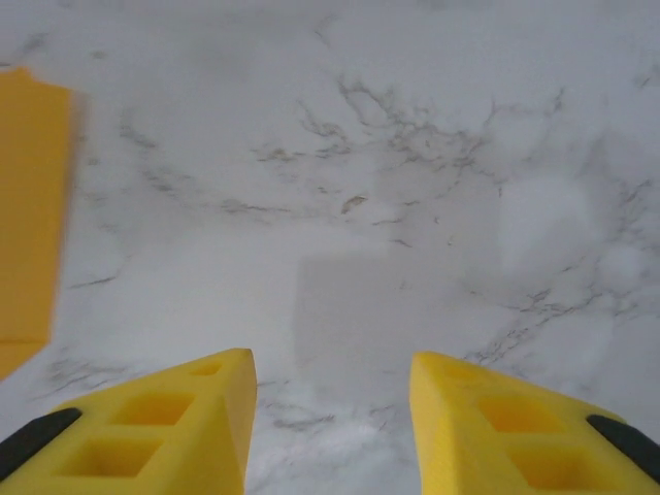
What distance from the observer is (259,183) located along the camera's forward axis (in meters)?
0.187

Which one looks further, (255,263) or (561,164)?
(561,164)

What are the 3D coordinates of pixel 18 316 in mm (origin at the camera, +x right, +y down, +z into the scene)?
(-122, 28, 157)

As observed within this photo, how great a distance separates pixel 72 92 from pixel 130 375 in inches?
4.71

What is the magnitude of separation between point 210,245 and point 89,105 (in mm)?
76

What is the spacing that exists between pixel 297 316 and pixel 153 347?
0.065 m

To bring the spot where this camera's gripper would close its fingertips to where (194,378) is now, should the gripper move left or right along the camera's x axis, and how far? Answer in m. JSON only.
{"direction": "left", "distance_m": 0.026}

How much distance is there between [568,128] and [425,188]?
11.0 cm

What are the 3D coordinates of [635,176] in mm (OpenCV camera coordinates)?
(204, -46, 265)

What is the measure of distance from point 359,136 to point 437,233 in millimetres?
66

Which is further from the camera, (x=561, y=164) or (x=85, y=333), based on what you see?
(x=561, y=164)

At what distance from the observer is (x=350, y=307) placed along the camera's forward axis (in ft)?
0.659

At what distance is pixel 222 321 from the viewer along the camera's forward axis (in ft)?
0.595

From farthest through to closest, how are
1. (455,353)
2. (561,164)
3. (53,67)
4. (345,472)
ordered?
(561,164)
(455,353)
(345,472)
(53,67)

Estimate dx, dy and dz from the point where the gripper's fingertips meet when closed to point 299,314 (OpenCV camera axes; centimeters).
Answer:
(-1.5, 0.3, 9.8)

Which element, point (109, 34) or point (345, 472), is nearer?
point (109, 34)

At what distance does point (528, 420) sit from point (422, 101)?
0.594 feet

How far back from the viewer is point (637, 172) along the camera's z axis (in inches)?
10.46

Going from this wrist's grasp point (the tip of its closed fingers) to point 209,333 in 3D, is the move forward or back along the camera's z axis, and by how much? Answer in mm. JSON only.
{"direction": "forward", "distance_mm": 85}

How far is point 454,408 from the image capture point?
0.065 m

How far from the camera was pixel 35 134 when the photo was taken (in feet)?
0.520

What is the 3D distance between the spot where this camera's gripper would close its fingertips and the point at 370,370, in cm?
11.6

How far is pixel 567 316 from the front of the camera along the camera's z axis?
24.6 cm

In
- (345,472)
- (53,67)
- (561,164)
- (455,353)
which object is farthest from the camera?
(561,164)

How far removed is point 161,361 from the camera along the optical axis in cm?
17.3

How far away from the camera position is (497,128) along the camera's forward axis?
23.0cm

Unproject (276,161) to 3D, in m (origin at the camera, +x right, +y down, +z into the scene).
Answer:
(-0.024, -0.040, 0.189)
